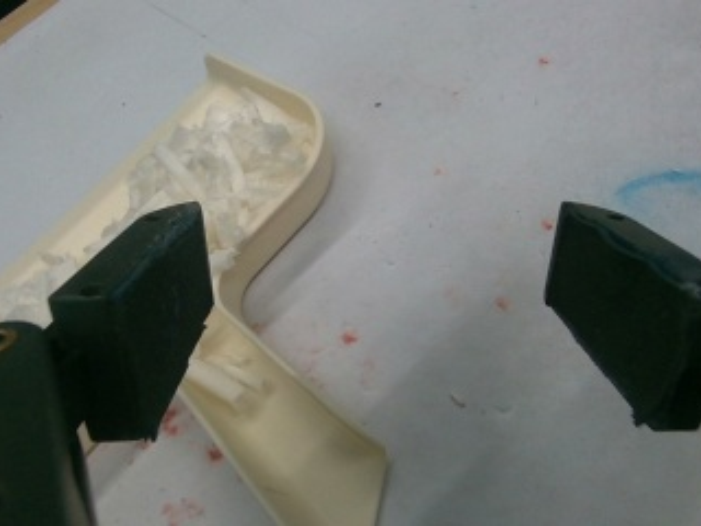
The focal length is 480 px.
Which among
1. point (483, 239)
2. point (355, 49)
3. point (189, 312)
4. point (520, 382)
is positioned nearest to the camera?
point (189, 312)

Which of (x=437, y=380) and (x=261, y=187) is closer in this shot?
(x=437, y=380)

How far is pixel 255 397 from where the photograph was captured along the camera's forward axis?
140 millimetres

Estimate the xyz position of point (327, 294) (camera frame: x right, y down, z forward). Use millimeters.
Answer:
(-7, 10, 151)

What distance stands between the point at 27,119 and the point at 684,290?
30.5 centimetres

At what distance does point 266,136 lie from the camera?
6.33 inches

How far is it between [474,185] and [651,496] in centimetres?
9.7

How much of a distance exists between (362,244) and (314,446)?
64 mm

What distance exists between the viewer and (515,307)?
5.21 inches

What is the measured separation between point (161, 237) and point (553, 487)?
0.335ft

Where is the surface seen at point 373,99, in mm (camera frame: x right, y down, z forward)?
(9, -65, 189)

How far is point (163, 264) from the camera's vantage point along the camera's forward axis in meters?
0.083

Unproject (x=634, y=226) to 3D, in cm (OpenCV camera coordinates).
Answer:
(5.2, -0.7, 8.6)

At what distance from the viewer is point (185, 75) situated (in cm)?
23.4

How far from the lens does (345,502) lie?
0.120 m

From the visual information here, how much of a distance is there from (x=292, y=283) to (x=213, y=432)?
5.3 centimetres

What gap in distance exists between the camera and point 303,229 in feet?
0.546

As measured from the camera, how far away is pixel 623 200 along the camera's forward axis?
13.9cm

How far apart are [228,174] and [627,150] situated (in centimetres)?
12.8

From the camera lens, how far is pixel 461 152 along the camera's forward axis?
6.46 inches

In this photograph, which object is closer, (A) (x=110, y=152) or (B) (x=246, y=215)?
(B) (x=246, y=215)

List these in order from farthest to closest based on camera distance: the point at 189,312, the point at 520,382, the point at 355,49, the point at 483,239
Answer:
the point at 355,49 → the point at 483,239 → the point at 520,382 → the point at 189,312

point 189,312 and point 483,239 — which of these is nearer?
point 189,312
